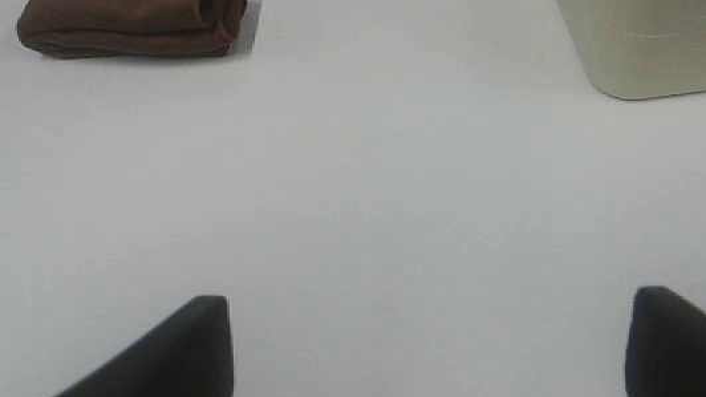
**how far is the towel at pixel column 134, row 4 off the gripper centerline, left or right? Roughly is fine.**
Roughly 20cm left.

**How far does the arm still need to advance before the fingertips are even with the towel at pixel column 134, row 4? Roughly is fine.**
Around 40cm forward.

